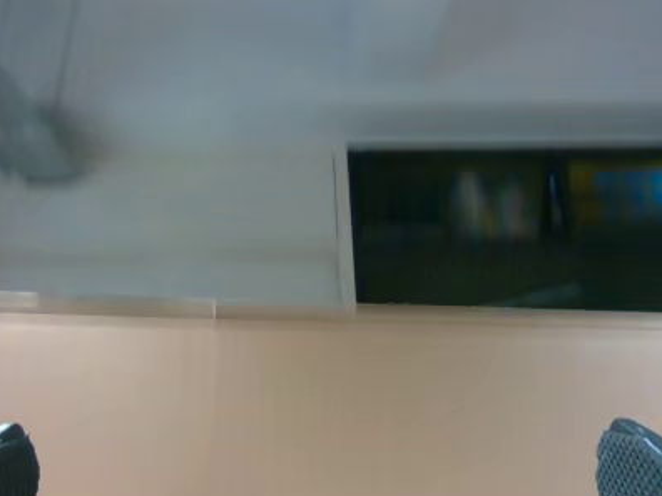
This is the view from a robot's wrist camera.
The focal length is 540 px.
what depth is the spot at pixel x=614, y=386 at
Answer: 0.91 meters from the camera.
what depth is the spot at pixel x=510, y=92 at
Answer: 2.61 meters from the camera.
what depth is the spot at pixel x=345, y=246 at
Answer: 2.70 meters from the camera.
what depth is the spot at pixel x=483, y=261 at
Answer: 2.72 meters from the camera.
what depth is the spot at pixel x=132, y=47 at
Answer: 2.41 meters from the camera.
what depth is the spot at pixel x=310, y=273 at
Answer: 2.63 meters from the camera.
Please estimate how far the spot at pixel x=345, y=246 lies from the spot at pixel x=642, y=101.
Answer: Approximately 1.58 meters.
Find the distance between the spot at pixel x=642, y=101 and the camera.
Answer: Roughly 2.62 meters from the viewpoint.
